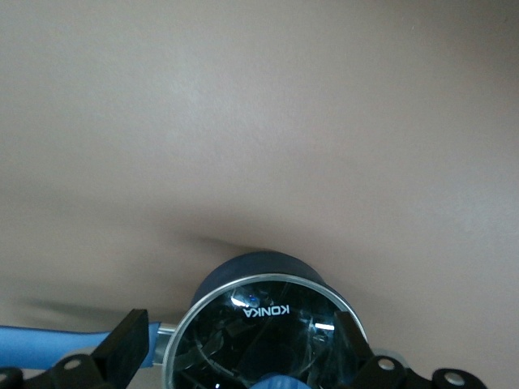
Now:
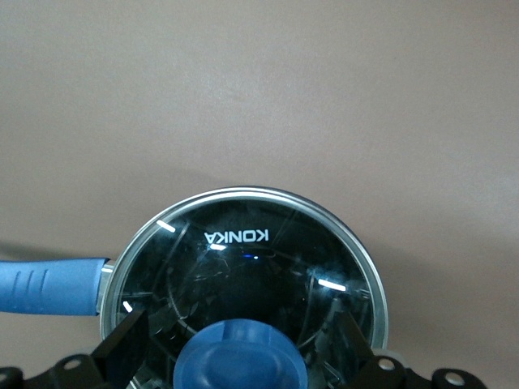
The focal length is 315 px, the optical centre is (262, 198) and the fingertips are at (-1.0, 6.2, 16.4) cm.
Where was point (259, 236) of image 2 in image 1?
[282, 310]
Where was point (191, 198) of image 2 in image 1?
[231, 282]
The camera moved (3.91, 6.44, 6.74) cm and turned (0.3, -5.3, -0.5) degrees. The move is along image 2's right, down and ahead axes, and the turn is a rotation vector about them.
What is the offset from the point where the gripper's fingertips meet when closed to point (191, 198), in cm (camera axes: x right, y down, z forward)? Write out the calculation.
Same point in image 1: (231, 282)
Lens distortion: small
Without the rotation = (231, 282) rotated by (-0.3, 5.3, 0.5) degrees = (259, 283)
Shift in y = 283 - 198 = 85 px
Pixels from centre = 283 - 198 = 85 px
Depth = (focal length × move down - pixels from centre × move ahead) / shift = (315 × 6.44 - 85 × 6.74) / 85 = (2028.6 - 572.9) / 85 = 1455.7 / 85 = 17.1 cm
Right of the camera = (x - centre x) × depth / focal length = (191 - 262) × 17.1 / 315 = -3.9 cm
Down from the camera = (y - centre y) × depth / focal length = (198 - 198) × 17.1 / 315 = 0.0 cm
From the fingertips = (right, down, depth) - fingertips = (-3.9, 0.0, 17.1) - (-1.0, 6.2, 16.4) = (-2.9, -6.2, 0.7) cm
Between the fingers? no
